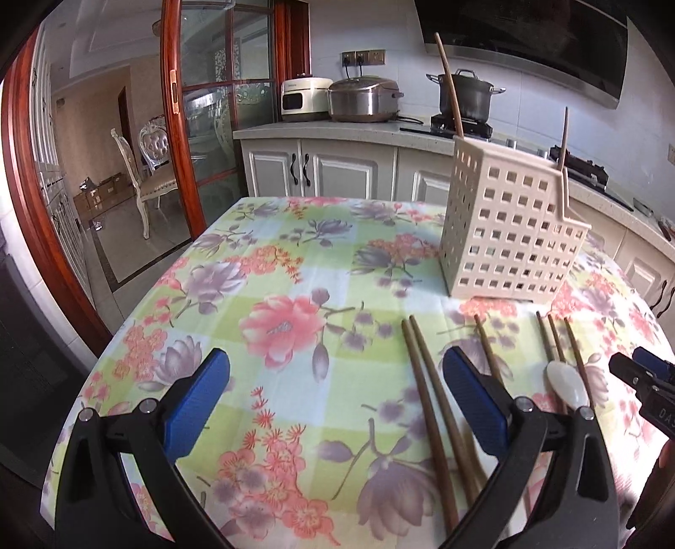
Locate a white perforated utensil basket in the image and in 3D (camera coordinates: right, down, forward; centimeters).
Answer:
(510, 236), at (15.7, -3.7, 19.5)

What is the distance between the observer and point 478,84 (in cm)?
58.3

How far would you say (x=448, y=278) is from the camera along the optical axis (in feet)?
0.833

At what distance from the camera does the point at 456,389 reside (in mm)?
95

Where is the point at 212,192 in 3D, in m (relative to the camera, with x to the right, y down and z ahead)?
(-0.664, -0.457, 1.230)

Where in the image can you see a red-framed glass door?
(185, 127)

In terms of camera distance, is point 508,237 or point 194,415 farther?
point 508,237

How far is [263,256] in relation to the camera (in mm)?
314

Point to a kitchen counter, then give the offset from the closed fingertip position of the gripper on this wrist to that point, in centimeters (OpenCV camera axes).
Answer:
(320,127), offset (-5.3, -54.8, 65.3)

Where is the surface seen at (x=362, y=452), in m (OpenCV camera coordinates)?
(0.017, 0.111, 0.138)

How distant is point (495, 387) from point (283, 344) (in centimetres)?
16.9

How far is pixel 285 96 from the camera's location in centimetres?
99.5

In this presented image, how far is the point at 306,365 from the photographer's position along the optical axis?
0.632ft

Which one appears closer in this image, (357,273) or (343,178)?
(357,273)

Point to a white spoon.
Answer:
(568, 386)

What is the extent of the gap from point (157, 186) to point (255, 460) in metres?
2.448

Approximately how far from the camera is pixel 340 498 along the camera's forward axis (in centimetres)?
11.3

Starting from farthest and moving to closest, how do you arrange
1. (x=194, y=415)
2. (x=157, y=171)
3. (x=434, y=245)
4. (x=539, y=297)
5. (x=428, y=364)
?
(x=157, y=171) → (x=434, y=245) → (x=539, y=297) → (x=428, y=364) → (x=194, y=415)

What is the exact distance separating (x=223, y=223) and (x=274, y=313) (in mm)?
241

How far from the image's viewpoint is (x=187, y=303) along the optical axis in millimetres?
247

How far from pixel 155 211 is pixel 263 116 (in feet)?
6.973
